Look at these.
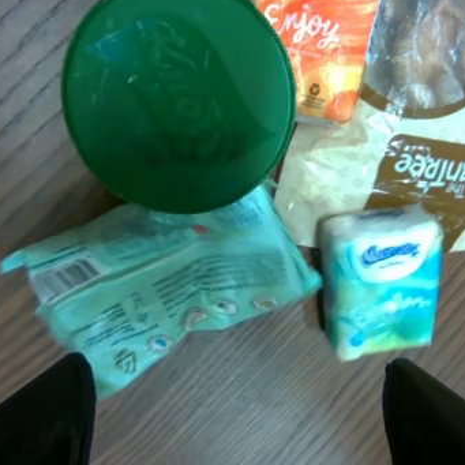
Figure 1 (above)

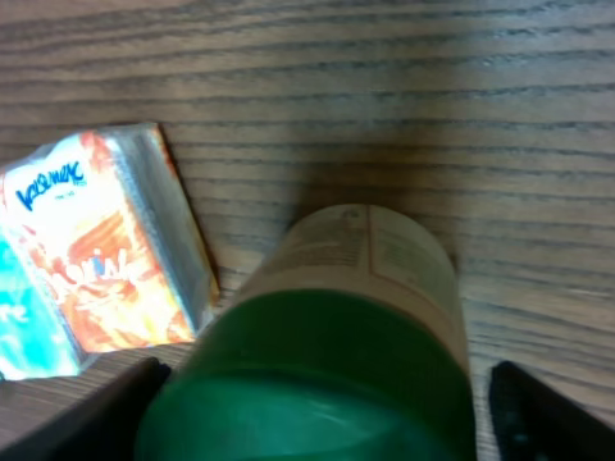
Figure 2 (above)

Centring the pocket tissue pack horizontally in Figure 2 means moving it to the right.
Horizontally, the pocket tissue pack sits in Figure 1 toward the right.
